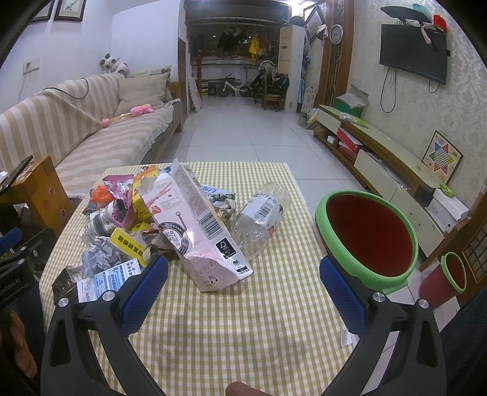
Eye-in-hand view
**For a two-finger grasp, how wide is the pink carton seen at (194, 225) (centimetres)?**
roughly 6.0 centimetres

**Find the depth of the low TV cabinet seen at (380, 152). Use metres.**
roughly 1.036 metres

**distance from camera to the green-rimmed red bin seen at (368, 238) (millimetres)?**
roughly 405 millimetres

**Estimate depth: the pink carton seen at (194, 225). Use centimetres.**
roughly 21.2 centimetres

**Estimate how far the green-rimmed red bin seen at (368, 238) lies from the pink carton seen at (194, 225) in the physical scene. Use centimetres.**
roughly 43.5 centimetres

